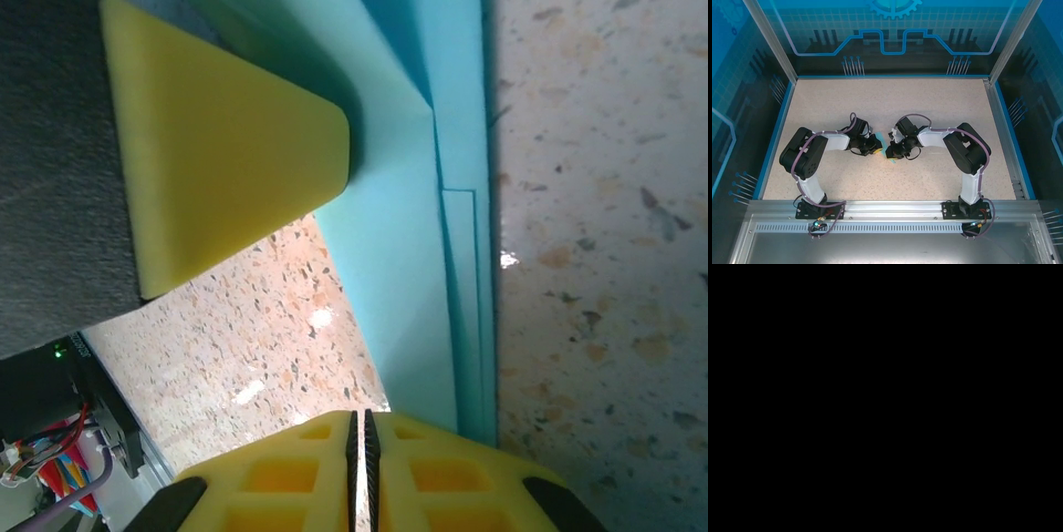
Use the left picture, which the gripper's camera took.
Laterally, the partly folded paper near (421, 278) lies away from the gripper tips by 0.4 in right.
